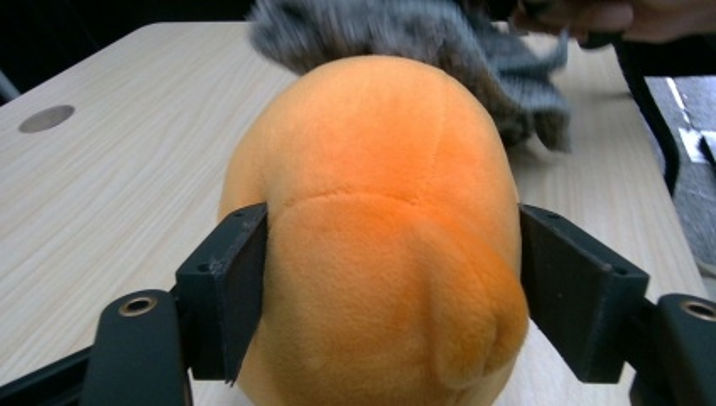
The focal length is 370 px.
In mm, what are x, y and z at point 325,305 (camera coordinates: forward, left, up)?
(77, 7, -22)

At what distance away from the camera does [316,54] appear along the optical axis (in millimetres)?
156

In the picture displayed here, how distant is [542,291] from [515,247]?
0.039 feet

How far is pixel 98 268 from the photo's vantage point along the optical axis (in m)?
0.214

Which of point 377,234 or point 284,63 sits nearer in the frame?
point 377,234

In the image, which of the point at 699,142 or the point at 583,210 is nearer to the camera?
the point at 583,210

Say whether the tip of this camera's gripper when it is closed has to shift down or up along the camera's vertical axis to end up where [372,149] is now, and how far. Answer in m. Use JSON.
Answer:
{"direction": "up", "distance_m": 0.018}

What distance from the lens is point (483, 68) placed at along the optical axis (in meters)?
0.140

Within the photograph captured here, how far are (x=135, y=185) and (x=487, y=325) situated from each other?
27.3 centimetres

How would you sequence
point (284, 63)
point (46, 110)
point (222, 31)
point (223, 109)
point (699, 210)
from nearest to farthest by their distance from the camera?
point (284, 63)
point (223, 109)
point (46, 110)
point (222, 31)
point (699, 210)

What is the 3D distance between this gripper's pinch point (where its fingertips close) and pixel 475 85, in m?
0.073

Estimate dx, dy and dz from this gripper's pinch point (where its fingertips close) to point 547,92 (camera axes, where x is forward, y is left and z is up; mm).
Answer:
(46, -73, 55)

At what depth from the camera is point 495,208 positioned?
0.083 meters

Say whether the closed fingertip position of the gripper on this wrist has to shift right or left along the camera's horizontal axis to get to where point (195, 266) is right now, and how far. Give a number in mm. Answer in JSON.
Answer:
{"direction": "left", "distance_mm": 40}

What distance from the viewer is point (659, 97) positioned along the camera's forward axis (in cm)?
130.5

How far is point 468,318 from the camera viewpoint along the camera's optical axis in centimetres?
7.0

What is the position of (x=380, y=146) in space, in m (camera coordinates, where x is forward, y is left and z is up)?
(0.083, -0.006, 0.013)

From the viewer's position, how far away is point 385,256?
7.5cm

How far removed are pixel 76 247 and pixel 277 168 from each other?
0.698 feet

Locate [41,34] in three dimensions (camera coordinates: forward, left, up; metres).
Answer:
(1.533, 1.329, 0.707)

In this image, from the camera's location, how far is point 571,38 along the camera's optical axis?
0.198 metres

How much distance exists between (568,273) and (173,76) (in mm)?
424

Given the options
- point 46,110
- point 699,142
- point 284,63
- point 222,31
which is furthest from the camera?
point 699,142

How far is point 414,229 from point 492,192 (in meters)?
0.022

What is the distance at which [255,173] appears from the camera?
9.6cm
